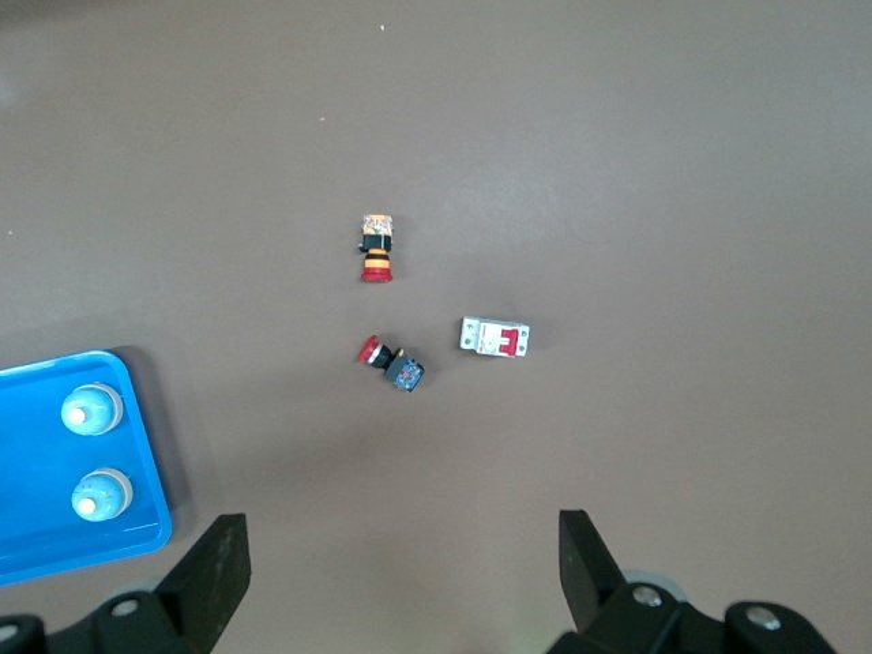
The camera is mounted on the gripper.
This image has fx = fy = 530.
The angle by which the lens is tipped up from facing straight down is 7°.
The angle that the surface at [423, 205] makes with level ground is 0°.
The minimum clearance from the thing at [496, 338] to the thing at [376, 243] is 9.8 cm.
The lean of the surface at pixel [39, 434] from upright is 89°.
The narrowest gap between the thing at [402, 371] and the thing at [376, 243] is 6.5 cm.
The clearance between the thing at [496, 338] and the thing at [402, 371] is 5.2 cm.
